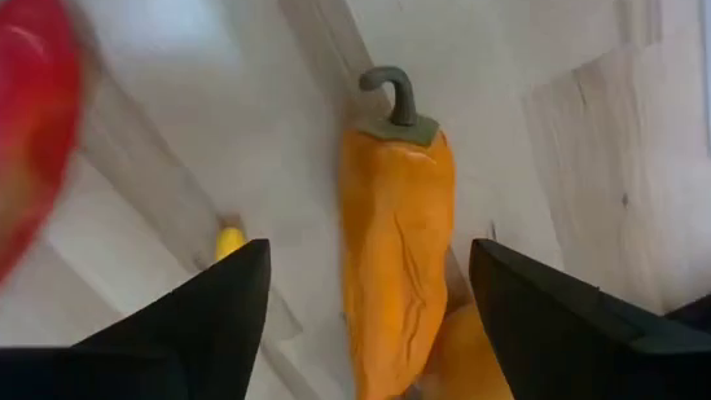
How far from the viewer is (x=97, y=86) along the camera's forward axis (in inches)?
5.00

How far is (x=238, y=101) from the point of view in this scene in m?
0.137

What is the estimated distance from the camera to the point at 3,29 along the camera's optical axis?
0.099m

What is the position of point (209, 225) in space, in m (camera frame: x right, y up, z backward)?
(-0.054, -0.010, -0.153)

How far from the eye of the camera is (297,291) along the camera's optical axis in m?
0.173

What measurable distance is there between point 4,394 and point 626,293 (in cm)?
23.6

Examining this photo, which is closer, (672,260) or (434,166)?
(434,166)

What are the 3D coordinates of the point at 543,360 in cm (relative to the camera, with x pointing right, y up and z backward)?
(3.6, -3.1, -8.3)

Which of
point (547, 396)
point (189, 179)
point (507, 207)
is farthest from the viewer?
point (507, 207)

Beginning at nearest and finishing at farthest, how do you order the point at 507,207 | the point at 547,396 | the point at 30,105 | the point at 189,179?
the point at 547,396
the point at 30,105
the point at 189,179
the point at 507,207

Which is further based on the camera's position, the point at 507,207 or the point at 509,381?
the point at 507,207

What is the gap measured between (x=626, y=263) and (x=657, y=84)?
8.3 centimetres

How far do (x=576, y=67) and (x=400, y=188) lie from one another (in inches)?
3.34

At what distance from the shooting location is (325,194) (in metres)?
0.157

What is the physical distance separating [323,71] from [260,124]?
27 millimetres

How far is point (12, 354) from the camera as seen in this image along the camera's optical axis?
0.113 feet

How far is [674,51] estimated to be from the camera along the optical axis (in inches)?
6.17

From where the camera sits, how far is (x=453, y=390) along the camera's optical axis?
0.158 meters

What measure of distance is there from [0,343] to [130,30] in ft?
0.439

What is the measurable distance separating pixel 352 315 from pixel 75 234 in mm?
104

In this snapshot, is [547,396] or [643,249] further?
[643,249]

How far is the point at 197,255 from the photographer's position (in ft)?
0.518

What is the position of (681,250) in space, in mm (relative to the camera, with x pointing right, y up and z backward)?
(153, -24, -200)
